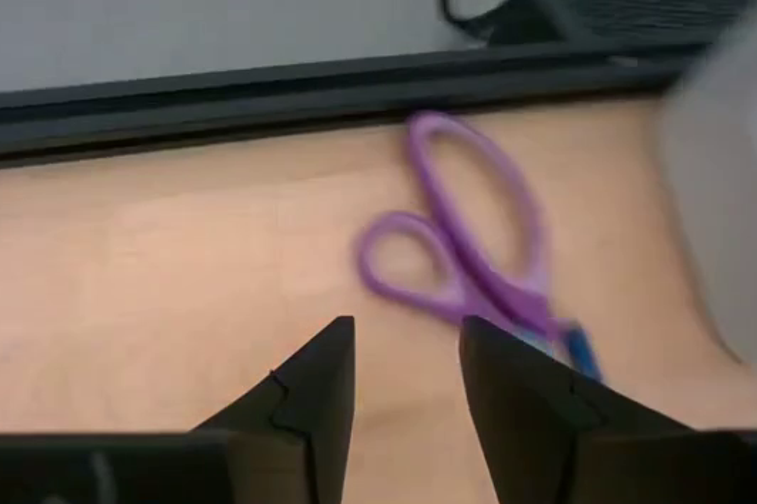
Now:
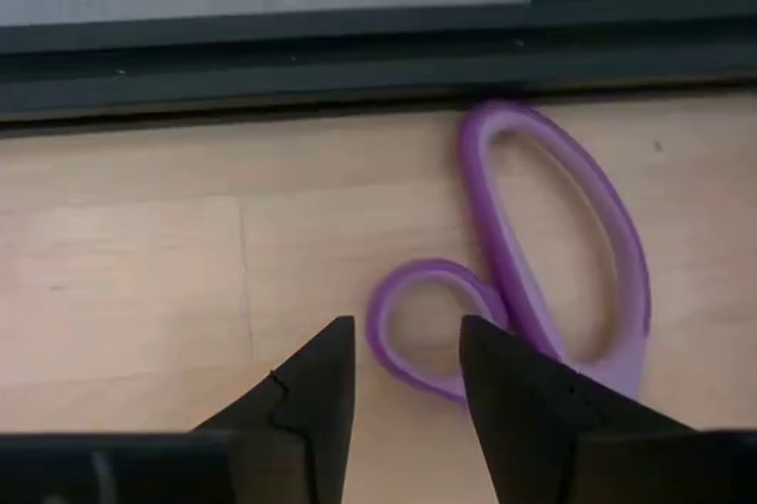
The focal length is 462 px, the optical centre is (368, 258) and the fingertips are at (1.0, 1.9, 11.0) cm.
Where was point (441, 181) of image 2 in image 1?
[398, 168]
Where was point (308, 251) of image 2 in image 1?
[312, 217]
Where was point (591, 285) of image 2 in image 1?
[509, 229]
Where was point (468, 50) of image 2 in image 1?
[403, 81]
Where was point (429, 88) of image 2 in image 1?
[380, 104]
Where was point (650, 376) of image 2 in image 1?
[557, 290]
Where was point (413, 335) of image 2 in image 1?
[393, 268]
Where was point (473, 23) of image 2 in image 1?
[403, 64]
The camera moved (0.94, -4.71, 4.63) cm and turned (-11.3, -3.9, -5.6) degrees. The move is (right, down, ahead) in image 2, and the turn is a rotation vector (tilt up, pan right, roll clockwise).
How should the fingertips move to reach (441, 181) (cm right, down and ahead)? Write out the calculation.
Same point in image 1: (398, 168)
Lens distortion: small
Without the rotation = (398, 168) rotated by (11.3, 3.9, 5.6) degrees = (447, 73)
Parallax in y = 73 - 181 = -108 px
Pixels from centre = 73 - 258 = -185 px
Depth = (focal length * move down - pixels from centre * move ahead) / parallax = (462 * (-4.71) - (-185) * 4.63) / (-108) = (-2176.02 - (-856.55)) / (-108) = -1319.47 / (-108) = 12.2 cm
Right of the camera = (x - centre x) * depth / focal length = (441 - 368) * 12.2 / 462 = 1.9 cm
Down from the camera = (y - centre y) * depth / focal length = (181 - 258) * 12.2 / 462 = -2.0 cm
From the fingertips = (right, down, depth) - fingertips = (1.9, -2.0, 12.2) - (1.0, 1.9, 11.0) = (0.9, -3.9, 1.2) cm
Between the fingers? no
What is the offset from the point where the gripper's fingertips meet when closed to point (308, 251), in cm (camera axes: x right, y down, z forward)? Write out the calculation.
Same point in image 1: (312, 217)
Lens distortion: small
Without the rotation = (312, 217) rotated by (11.3, 3.9, 5.6) degrees = (351, 119)
Parallax in y = 119 - 251 = -132 px
Pixels from centre = 119 - 258 = -139 px
Depth = (focal length * move down - pixels from centre * move ahead) / parallax = (462 * (-4.71) - (-139) * 4.63) / (-132) = (-2176.02 - (-643.57)) / (-132) = -1532.45 / (-132) = 11.6 cm
Right of the camera = (x - centre x) * depth / focal length = (308 - 368) * 11.6 / 462 = -1.5 cm
Down from the camera = (y - centre y) * depth / focal length = (251 - 258) * 11.6 / 462 = -0.2 cm
From the fingertips = (right, down, depth) - fingertips = (-1.5, -0.2, 11.6) - (1.0, 1.9, 11.0) = (-2.5, -2.1, 0.6) cm
Between the fingers? maybe
